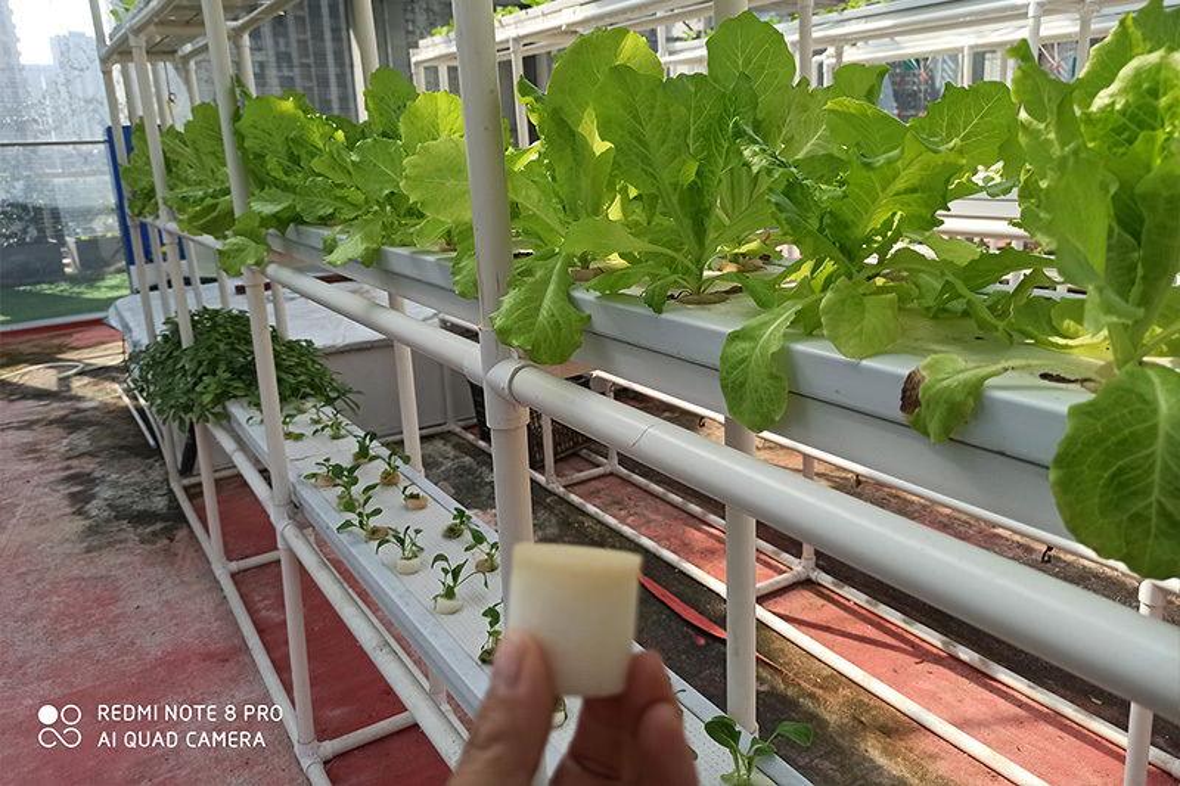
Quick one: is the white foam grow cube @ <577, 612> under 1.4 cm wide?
no
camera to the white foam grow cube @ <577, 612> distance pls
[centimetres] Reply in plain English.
Around 28.1 cm.
